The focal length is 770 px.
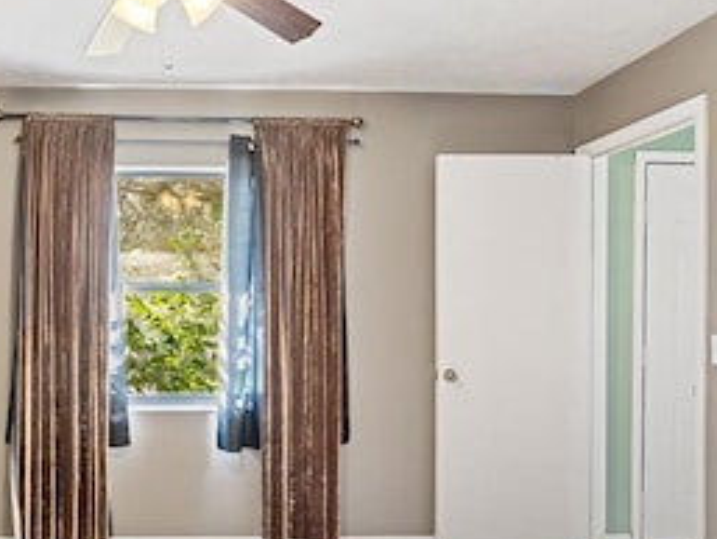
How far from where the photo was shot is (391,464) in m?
4.15

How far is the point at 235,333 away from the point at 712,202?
2159 mm

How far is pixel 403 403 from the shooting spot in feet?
13.7

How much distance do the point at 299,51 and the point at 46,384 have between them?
2019 millimetres

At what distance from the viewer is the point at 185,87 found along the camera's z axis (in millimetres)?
3980

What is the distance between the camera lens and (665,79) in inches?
147

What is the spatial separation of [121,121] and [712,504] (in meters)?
3.17

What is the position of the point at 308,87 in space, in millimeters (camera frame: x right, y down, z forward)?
(-304, -933, 4115)

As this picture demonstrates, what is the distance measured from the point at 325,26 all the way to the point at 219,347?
1690 millimetres

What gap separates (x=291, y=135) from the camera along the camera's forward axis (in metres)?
4.07

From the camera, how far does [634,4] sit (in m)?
3.27

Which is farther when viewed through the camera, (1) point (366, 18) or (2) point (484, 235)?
(2) point (484, 235)

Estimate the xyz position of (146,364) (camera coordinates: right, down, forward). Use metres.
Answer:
(-1.17, 0.52, 4.00)

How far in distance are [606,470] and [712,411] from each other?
1227 millimetres

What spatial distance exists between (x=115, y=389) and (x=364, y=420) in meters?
1.33

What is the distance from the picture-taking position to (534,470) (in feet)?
13.7

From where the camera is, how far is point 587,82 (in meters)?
4.30

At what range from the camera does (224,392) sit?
3.90 meters

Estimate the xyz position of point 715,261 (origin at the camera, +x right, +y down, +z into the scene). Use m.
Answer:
(1.34, -0.01, 3.37)

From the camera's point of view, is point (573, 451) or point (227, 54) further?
point (573, 451)

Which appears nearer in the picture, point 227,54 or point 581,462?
point 227,54
